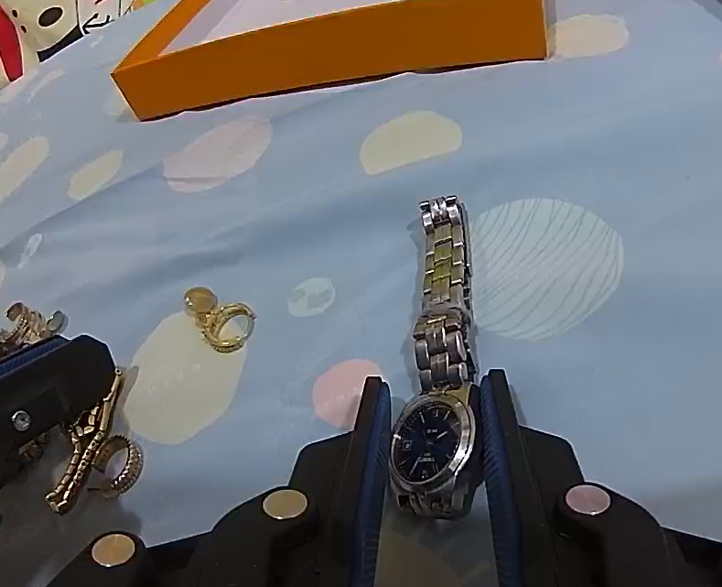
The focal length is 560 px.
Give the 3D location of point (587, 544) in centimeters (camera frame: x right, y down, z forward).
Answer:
(3.1, 3.6, 7.0)

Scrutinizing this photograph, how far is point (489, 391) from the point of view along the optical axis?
11.2cm

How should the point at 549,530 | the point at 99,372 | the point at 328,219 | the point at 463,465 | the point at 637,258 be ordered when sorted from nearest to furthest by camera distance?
the point at 549,530 → the point at 463,465 → the point at 637,258 → the point at 99,372 → the point at 328,219

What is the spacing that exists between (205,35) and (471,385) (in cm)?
28.9

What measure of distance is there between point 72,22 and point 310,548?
565 millimetres

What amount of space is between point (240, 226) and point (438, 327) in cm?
9.1

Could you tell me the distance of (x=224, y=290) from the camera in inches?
6.93

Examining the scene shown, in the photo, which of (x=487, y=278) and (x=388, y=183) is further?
(x=388, y=183)

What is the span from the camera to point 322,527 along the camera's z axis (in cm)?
8.0

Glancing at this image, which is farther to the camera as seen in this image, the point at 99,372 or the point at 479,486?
the point at 99,372

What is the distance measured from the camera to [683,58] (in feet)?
0.57

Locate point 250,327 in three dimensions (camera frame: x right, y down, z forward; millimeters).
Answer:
(-32, 10, 163)

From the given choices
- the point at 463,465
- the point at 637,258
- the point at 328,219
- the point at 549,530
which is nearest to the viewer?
the point at 549,530

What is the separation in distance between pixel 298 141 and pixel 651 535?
0.602 ft

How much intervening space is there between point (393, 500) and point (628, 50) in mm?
179

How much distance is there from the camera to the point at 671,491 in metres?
0.10

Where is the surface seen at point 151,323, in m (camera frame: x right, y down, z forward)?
(-0.069, 0.011, 0.179)

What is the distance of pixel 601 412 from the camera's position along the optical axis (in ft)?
0.38

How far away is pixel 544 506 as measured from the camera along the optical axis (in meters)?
0.08

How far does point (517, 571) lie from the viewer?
0.228ft

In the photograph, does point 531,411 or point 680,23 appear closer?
point 531,411

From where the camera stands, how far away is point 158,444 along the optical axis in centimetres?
15.0

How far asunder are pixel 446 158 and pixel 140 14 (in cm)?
37.1
